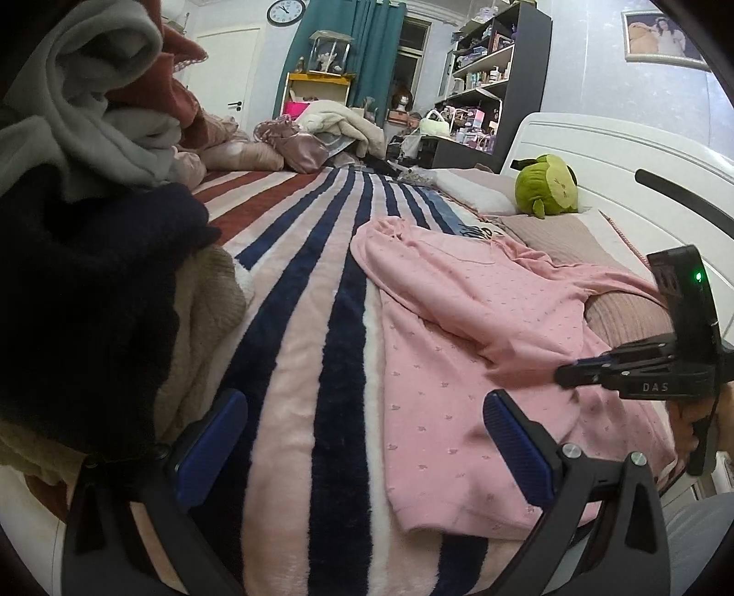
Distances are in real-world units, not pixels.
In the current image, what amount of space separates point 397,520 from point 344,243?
15.09 inches

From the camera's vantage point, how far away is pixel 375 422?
17.2 cm

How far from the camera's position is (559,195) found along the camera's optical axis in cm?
66.8

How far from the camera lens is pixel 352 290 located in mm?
308

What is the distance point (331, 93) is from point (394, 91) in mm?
671

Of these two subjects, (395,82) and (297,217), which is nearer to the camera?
(297,217)

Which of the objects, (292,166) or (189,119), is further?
(292,166)

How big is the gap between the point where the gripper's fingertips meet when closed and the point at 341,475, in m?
0.06

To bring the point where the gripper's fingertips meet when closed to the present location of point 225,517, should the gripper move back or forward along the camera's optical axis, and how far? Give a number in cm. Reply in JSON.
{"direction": "back", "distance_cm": 3.2}

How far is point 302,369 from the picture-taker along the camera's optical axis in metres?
0.20

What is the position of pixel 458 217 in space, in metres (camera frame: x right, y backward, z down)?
(0.282, -0.793, -0.282)

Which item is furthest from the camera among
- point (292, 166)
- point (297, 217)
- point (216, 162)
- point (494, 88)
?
point (494, 88)

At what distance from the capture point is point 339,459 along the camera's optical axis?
146mm

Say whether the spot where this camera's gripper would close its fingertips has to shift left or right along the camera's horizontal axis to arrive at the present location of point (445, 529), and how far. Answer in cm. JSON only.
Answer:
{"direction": "right", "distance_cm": 4.3}

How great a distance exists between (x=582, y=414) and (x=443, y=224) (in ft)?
1.89

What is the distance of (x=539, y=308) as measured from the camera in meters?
0.35

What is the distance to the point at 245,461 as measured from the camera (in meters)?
0.13

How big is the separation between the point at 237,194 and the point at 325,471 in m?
0.64

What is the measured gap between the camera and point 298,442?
14.9cm

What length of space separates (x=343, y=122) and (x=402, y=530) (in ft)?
6.21

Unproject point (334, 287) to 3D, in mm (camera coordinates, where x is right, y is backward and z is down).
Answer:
(-34, -306, -24)

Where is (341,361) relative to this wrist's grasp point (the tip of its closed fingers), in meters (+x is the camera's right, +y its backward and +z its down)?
(-0.018, -0.084, 0.005)

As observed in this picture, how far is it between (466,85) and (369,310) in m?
2.45

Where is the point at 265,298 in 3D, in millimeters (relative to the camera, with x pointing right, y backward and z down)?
(-97, -262, -11)

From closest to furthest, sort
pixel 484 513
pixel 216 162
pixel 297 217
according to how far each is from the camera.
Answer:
pixel 484 513 → pixel 297 217 → pixel 216 162

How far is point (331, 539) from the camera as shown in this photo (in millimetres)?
104

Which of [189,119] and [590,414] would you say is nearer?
[189,119]
